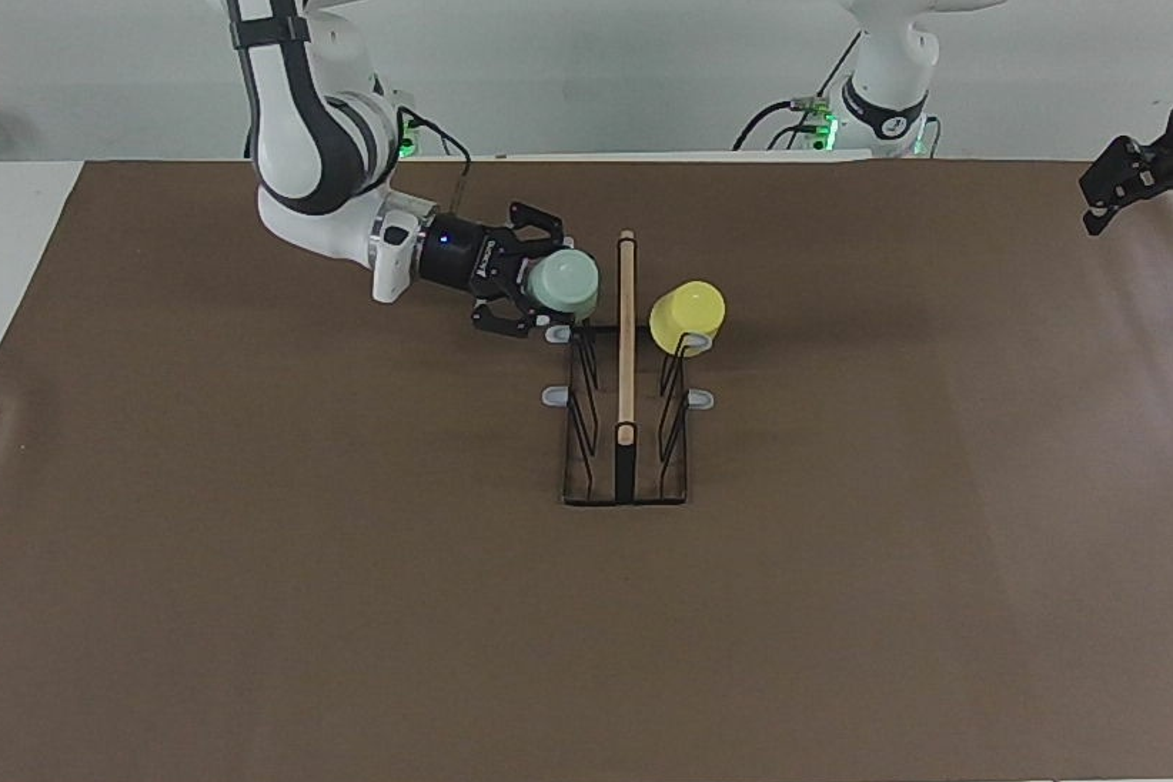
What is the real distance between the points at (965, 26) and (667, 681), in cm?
155.4
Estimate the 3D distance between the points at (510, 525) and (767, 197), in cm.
58.0
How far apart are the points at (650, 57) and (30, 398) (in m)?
1.313
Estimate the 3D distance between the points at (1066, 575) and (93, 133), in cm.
206.0
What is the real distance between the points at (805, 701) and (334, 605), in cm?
46.8
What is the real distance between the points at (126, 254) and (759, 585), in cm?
88.9
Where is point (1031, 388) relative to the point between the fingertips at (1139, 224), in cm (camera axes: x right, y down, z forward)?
2.1, 16.2, 25.0
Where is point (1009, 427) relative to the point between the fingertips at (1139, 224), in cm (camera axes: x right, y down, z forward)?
-1.6, 20.5, 22.2
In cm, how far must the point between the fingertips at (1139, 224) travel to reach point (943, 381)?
31.0
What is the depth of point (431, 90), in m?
1.917
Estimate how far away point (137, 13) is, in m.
1.722
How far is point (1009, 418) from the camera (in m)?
1.007
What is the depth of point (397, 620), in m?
0.865
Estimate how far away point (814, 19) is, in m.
1.812
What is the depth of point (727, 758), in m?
0.795
